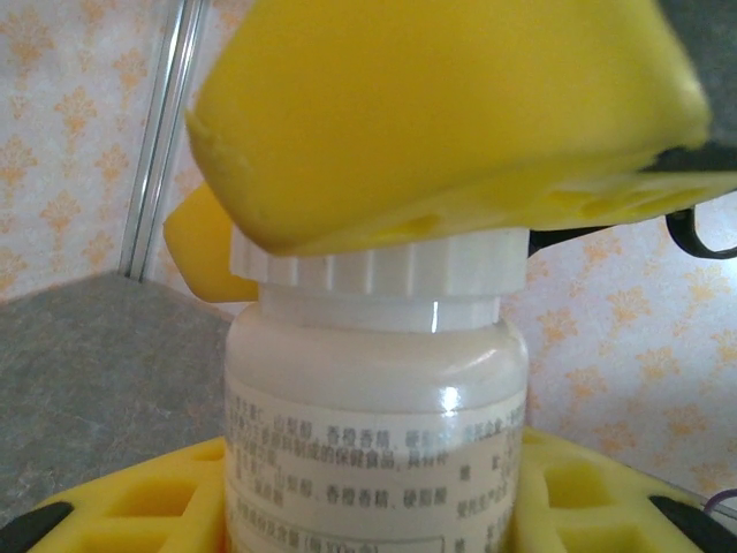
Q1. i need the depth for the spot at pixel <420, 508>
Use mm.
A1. 54 mm

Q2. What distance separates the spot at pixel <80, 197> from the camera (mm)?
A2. 575 mm

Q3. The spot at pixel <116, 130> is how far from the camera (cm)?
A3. 59.0 cm

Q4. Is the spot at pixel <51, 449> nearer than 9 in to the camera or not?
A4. Nope

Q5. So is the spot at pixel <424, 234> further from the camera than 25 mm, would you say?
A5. Yep

